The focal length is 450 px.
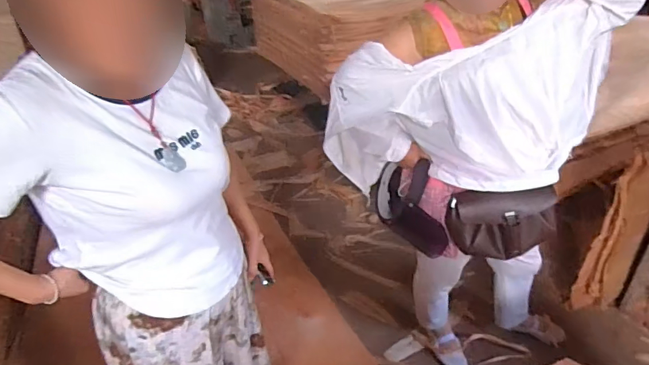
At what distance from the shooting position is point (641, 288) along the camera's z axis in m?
1.773

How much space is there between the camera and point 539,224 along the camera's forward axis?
44.11 inches

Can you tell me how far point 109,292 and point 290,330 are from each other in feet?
3.746

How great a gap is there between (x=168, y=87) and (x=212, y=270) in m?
0.327

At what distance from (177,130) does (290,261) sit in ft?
5.431

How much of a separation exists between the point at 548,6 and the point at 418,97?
38.1cm

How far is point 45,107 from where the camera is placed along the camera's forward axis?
573 millimetres

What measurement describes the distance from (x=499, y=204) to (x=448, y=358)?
79.6 centimetres

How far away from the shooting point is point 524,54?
1.056 metres

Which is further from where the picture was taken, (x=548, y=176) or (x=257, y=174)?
(x=257, y=174)

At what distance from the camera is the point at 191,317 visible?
32.94 inches

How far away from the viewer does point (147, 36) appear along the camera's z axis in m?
0.647

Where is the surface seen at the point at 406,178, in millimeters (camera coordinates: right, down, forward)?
(226, -12, 1246)

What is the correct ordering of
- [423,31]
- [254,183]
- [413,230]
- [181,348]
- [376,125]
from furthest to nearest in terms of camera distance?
[254,183] > [413,230] > [376,125] > [423,31] > [181,348]

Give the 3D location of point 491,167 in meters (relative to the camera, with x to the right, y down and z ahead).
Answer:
(0.394, -0.035, 1.076)

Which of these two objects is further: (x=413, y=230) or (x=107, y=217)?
(x=413, y=230)

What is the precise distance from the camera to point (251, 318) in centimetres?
107.6

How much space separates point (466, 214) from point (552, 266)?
38.57 inches

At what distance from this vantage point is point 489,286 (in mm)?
1827

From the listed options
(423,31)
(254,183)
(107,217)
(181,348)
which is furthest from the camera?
(254,183)

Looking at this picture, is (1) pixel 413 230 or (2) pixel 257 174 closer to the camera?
(1) pixel 413 230

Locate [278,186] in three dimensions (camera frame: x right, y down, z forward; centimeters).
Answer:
(-27.0, 2.2, 266.3)

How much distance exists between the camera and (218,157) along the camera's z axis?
782mm
